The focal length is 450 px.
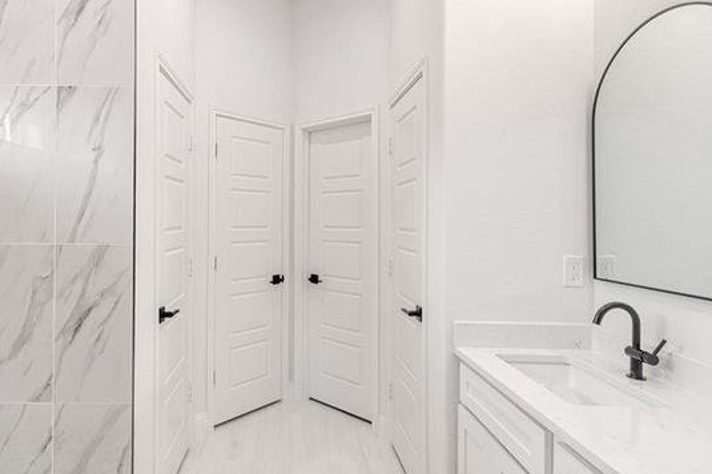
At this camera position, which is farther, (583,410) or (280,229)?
(280,229)

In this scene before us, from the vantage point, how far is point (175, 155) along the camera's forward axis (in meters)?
2.16

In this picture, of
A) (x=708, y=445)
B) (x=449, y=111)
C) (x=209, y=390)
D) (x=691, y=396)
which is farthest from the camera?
(x=209, y=390)

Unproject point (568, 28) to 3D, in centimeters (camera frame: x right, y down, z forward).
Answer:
(86, -87, 194)

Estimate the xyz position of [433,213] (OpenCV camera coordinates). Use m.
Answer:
(0.32, -0.11, 2.03)

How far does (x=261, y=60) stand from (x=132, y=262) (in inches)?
77.7

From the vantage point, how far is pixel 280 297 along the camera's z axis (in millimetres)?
3303

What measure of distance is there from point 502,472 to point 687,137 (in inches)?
47.4

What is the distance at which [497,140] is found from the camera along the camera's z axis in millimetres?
1913

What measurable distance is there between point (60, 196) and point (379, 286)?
74.2 inches

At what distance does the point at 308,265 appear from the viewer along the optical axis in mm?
3335

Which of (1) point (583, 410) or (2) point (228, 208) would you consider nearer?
(1) point (583, 410)

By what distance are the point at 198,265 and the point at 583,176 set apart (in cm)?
207

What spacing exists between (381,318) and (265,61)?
76.3 inches

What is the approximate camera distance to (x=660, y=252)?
5.41ft

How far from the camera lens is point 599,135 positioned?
74.6 inches

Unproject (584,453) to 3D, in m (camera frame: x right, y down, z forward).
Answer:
(0.51, 0.49, 1.13)

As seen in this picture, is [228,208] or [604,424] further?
[228,208]

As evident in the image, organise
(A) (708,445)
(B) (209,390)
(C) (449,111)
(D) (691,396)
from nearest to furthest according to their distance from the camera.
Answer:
(A) (708,445), (D) (691,396), (C) (449,111), (B) (209,390)

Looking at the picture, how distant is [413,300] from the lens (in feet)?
7.60

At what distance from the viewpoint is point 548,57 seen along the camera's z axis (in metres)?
1.93

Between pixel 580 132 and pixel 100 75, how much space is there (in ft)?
6.34

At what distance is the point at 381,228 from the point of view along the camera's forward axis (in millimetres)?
2884
